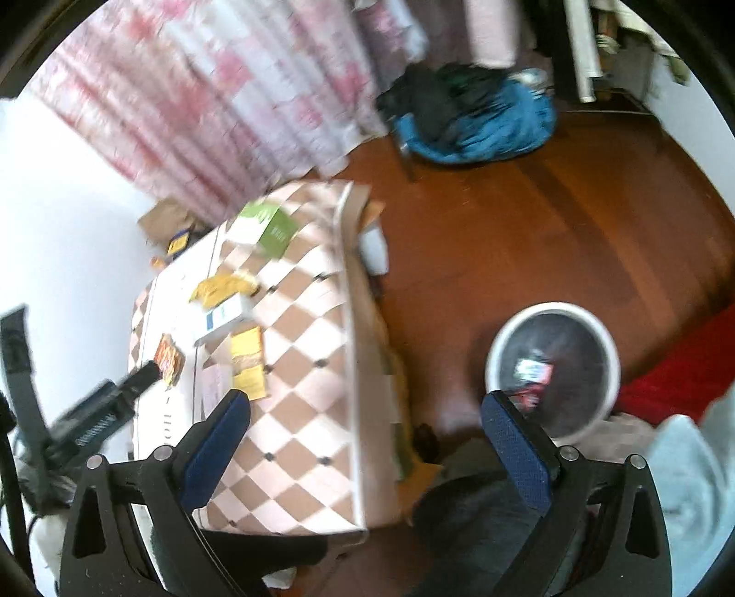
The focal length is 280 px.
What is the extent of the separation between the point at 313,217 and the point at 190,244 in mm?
936

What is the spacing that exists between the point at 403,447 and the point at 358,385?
0.129 m

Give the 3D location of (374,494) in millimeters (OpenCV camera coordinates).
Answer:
(10, 203, 269)

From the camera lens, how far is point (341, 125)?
102.4cm

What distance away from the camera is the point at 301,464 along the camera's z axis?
0.306 m

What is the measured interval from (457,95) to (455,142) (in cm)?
16.9

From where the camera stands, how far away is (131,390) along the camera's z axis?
0.144 meters

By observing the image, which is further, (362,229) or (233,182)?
(233,182)

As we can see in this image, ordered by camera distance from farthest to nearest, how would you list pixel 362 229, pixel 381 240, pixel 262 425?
pixel 381 240 > pixel 362 229 > pixel 262 425

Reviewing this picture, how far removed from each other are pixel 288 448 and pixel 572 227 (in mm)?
965

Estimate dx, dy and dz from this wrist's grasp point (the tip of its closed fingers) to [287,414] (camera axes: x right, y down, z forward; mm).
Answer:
(-100, 93, 205)

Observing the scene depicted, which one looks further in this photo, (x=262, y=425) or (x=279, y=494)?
(x=262, y=425)

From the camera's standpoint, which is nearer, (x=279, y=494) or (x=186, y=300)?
(x=279, y=494)

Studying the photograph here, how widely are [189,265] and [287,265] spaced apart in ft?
0.922

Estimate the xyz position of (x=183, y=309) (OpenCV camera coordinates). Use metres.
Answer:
(-0.358, -0.005, 0.478)

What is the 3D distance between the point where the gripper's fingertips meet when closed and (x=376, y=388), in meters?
0.210

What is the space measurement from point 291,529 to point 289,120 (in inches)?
44.90

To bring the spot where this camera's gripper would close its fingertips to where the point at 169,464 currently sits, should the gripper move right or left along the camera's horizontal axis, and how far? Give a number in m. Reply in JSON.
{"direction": "left", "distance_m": 0.058}

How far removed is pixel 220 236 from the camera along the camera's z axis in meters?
0.513

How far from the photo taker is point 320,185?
502mm

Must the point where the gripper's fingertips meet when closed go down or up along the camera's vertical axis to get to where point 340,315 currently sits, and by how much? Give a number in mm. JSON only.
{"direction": "up", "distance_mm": 32}

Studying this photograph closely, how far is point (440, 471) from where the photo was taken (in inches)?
21.62

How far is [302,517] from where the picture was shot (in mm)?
280

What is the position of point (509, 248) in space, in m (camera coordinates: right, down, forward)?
(0.433, -0.191, 0.760)

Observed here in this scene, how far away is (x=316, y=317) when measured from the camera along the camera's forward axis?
0.367 meters

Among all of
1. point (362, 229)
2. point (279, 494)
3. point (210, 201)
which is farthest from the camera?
point (210, 201)

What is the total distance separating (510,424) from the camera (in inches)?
3.32
